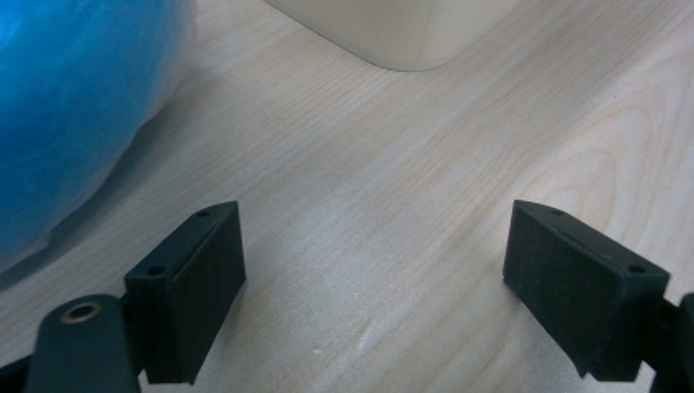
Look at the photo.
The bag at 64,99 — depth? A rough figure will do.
70 millimetres

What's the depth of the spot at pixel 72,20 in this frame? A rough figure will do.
67 millimetres

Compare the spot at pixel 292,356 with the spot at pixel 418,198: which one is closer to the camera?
the spot at pixel 292,356

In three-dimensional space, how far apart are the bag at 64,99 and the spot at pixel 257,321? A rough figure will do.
68 millimetres

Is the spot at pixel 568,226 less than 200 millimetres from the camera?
yes

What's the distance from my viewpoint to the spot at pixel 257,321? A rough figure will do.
96 millimetres

